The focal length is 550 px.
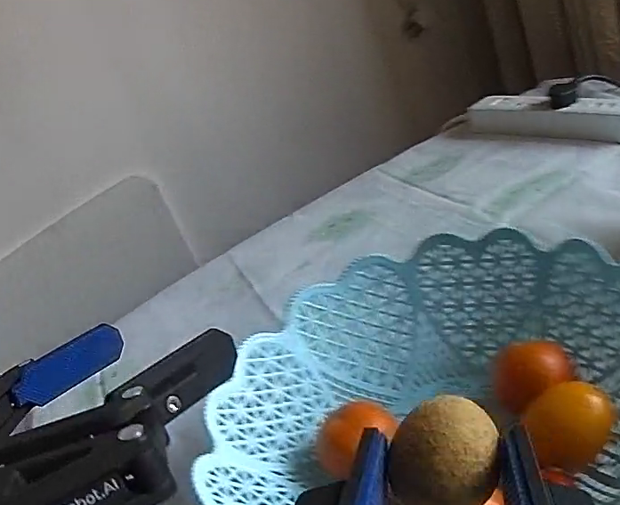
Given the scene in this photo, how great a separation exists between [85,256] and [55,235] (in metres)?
0.055

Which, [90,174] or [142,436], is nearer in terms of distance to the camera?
[142,436]

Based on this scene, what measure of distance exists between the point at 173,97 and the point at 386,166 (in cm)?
35.6

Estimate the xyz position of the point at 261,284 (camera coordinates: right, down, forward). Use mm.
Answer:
(-40, 26, 449)

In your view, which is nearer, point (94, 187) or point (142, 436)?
point (142, 436)

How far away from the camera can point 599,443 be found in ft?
0.585

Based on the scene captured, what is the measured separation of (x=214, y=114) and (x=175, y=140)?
6.7 centimetres

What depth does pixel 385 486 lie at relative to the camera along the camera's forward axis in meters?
0.110

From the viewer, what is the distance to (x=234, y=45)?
0.754 m

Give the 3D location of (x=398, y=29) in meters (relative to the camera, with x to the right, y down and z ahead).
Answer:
(0.128, -0.362, 0.829)

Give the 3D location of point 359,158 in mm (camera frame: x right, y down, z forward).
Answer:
(77, -153, 877)

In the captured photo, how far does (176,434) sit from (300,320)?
0.387 ft

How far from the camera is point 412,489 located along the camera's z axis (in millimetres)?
107

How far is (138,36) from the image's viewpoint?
27.56 inches

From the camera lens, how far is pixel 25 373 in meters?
0.213

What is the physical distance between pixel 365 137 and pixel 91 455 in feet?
2.591

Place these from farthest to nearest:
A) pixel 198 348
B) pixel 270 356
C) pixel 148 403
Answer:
pixel 270 356, pixel 198 348, pixel 148 403

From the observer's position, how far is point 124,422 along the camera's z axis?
0.480 ft

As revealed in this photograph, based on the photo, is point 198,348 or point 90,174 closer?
point 198,348

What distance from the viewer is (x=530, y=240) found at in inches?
10.54

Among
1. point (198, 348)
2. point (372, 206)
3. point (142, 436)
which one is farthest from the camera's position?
point (372, 206)

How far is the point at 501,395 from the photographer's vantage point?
0.229 metres

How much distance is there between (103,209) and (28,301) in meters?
0.174
